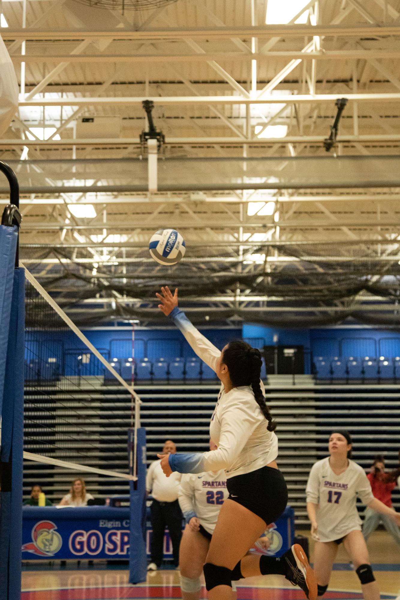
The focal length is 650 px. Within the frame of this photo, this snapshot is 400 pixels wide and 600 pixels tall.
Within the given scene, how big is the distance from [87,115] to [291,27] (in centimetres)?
544

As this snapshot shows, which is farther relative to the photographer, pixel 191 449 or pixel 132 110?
pixel 191 449

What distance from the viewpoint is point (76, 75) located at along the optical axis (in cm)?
1152

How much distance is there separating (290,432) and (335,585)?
10.3 metres

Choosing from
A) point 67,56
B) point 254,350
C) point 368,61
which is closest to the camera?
point 254,350

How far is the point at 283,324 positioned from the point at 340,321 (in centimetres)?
150

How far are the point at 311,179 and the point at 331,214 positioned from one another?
593 centimetres

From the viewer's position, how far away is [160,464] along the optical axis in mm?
2818

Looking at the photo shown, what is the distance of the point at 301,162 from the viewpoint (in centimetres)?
894

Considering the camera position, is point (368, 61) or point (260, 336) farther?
point (260, 336)

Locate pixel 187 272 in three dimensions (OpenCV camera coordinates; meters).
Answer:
(-0.22, -0.49, 11.69)

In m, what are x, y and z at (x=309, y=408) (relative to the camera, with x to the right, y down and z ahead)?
(2.99, 2.97, 17.88)

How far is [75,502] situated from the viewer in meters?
10.8

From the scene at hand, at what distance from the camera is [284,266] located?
1337 cm

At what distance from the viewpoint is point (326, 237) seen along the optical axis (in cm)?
1711

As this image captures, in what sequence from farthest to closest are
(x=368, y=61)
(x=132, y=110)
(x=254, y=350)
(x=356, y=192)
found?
(x=356, y=192) → (x=132, y=110) → (x=368, y=61) → (x=254, y=350)

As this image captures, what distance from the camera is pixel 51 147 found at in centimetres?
1255

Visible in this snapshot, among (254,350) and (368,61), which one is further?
(368,61)

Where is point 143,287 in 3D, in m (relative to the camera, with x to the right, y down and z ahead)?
(-1.00, -0.23, 11.52)

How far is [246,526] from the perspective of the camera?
3.17 m

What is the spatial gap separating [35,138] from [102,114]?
2.14 metres

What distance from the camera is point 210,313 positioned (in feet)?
43.1

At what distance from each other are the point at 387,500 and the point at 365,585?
7525 millimetres
